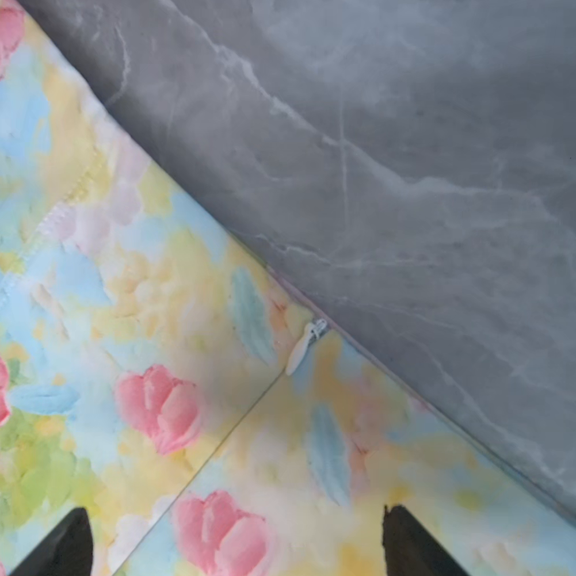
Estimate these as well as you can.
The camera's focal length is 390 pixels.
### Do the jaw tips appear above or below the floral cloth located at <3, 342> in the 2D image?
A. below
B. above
A. below

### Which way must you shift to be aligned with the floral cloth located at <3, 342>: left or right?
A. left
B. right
A. left

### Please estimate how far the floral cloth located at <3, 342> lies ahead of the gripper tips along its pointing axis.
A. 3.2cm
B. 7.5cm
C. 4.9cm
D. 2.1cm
B. 7.5cm

